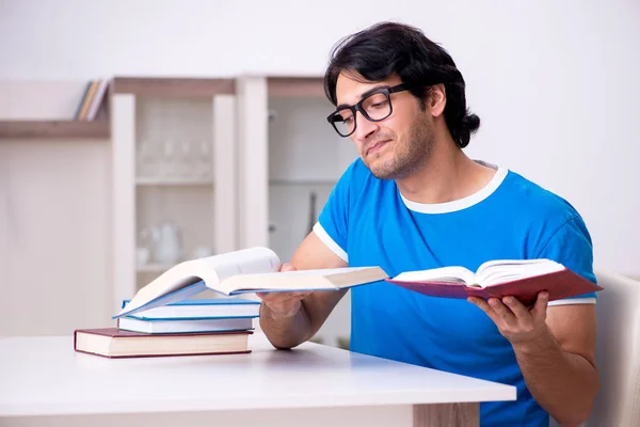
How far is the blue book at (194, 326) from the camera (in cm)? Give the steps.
Edges: (117, 325), (254, 326)
Real span ≈ 20.3 cm
Span in the image = √((254 − 117)² + (326 − 325)²) = 137 px
Focal length ≈ 1550 px
Depth = focal length × real span / span in the image = 1550 × 20.3 / 137 = 229.7 cm
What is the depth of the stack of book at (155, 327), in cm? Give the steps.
Edges: (73, 333), (254, 326)
Real span ≈ 26.9 cm
Span in the image = √((254 − 73)² + (333 − 326)²) = 181 px
Depth = focal length × real span / span in the image = 1550 × 26.9 / 181 = 230.4 cm
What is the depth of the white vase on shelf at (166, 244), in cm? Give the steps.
Edges: (166, 222), (166, 265)
Real span ≈ 12.7 cm
Span in the image = 265 − 222 = 43 px
Depth = focal length × real span / span in the image = 1550 × 12.7 / 43 = 457.8 cm
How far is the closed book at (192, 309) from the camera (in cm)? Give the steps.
Edges: (124, 316), (259, 312)
Real span ≈ 20.0 cm
Span in the image = √((259 − 124)² + (316 − 312)²) = 135 px
Depth = focal length × real span / span in the image = 1550 × 20.0 / 135 = 229.6 cm
